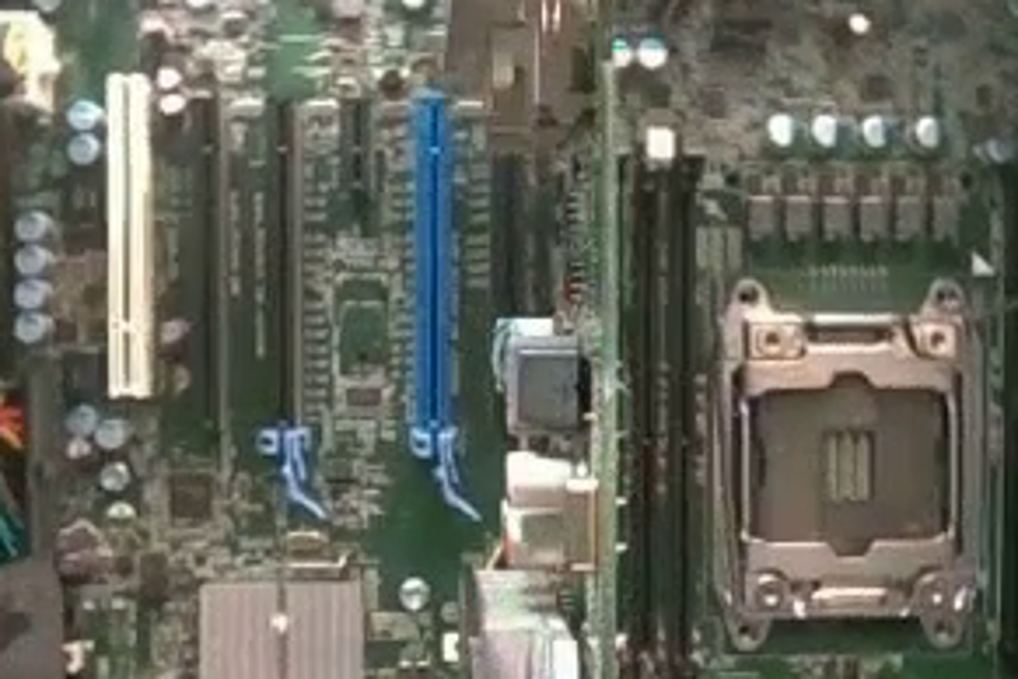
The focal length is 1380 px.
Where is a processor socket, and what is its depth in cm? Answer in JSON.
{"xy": [848, 502], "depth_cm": 38.4}
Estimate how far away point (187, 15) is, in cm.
37.8
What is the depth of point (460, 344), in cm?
37.8
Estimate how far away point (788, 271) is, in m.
0.38
